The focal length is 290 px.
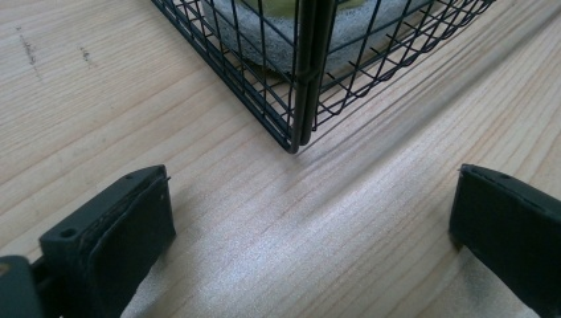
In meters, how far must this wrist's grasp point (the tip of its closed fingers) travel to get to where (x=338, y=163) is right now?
0.01

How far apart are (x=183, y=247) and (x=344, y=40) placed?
0.09 metres

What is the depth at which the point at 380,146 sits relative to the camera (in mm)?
113

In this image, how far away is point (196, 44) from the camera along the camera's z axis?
0.14 meters

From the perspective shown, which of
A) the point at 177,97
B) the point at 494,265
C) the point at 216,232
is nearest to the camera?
the point at 494,265

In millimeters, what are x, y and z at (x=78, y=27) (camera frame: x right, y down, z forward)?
(-103, -67, 145)

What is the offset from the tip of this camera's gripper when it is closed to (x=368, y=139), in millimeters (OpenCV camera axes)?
(25, -15, 1)

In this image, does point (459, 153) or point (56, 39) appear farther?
point (56, 39)

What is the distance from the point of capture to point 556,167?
10.9cm

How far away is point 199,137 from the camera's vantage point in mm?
115

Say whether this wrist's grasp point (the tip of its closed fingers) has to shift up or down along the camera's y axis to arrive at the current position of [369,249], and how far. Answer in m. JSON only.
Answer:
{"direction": "down", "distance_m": 0.023}

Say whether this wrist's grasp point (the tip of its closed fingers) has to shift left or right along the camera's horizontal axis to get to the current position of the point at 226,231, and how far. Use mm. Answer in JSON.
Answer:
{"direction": "left", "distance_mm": 28}

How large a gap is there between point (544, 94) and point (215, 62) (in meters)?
0.15

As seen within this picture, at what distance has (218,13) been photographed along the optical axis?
10.2cm

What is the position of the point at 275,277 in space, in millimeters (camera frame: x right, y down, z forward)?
(-2, 38, 92)

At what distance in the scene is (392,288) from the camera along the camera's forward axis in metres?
0.09

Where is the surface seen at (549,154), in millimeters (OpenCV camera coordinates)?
(105, -2, 111)

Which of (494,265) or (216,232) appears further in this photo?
(216,232)

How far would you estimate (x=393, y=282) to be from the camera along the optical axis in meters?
0.09

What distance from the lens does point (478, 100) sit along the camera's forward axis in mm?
123

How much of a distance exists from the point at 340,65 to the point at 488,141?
6.7 centimetres

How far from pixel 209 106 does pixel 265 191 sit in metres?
0.04

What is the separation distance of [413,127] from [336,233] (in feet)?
0.18

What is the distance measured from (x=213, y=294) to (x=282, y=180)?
4.4 centimetres

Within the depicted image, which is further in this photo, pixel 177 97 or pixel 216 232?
pixel 177 97

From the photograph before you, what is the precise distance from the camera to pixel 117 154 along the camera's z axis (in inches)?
4.40

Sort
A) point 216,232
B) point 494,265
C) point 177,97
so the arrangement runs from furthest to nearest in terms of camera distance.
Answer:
point 177,97 > point 216,232 > point 494,265
